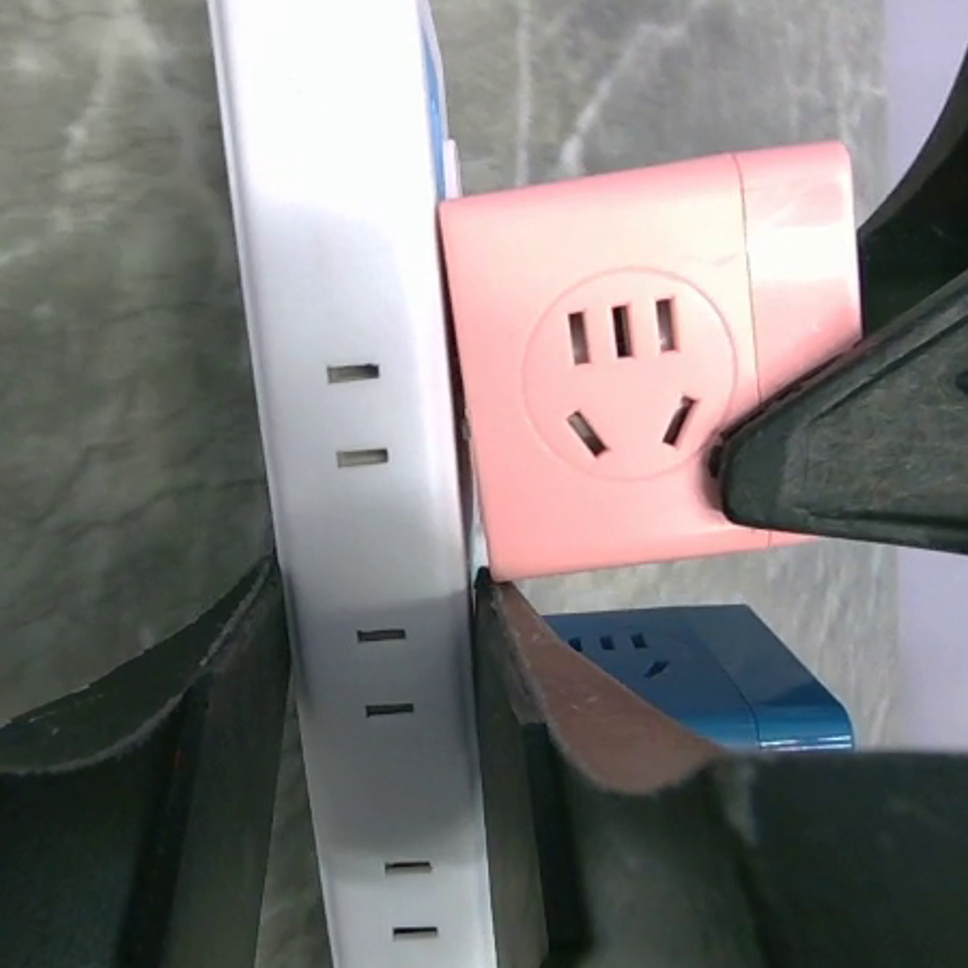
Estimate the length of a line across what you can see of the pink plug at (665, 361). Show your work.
Actual span ≈ 5.6 cm
Endpoints: (464, 387), (856, 337)
Apparent span = √((856 - 464)² + (387 - 337)²) = 395 px
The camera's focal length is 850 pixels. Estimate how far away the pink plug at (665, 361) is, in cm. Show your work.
Depth = focal length · actual span / apparent span = 850 · 5.6 / 395 = 12.1 cm
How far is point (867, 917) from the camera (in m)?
0.030
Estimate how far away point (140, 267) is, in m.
0.169
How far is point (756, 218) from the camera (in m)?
0.117
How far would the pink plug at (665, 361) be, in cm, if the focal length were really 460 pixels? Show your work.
Depth = focal length · actual span / apparent span = 460 · 5.6 / 395 = 6.5 cm
